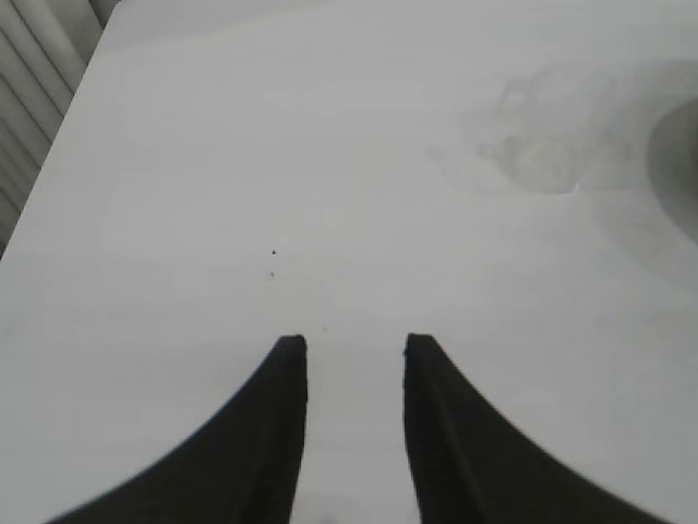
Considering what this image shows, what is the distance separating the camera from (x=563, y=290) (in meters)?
0.407

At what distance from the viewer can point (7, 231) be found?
0.732 metres

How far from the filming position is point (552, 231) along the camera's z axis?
433mm

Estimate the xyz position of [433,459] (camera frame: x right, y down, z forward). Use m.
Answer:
(0.012, 0.033, 0.088)

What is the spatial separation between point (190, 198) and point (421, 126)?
0.211m

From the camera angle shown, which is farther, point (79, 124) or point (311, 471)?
point (79, 124)

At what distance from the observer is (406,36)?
572 mm

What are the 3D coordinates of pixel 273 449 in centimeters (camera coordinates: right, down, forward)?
(-1.2, 2.9, 8.0)

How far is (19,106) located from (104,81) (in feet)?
0.375

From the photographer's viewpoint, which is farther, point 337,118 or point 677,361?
point 337,118

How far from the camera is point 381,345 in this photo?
0.394m

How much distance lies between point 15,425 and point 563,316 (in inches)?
15.08

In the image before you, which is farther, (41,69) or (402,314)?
(41,69)

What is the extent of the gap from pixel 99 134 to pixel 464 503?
1.813 ft

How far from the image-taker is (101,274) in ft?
1.457

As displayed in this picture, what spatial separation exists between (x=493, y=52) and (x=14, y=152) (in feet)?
1.795

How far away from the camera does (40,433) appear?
0.380 meters

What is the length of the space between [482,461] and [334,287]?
0.349 m

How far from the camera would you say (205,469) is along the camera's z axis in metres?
0.071

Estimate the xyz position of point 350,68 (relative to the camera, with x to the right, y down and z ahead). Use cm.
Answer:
(-0.5, -17.6, 55.3)

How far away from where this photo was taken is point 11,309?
43.3 centimetres
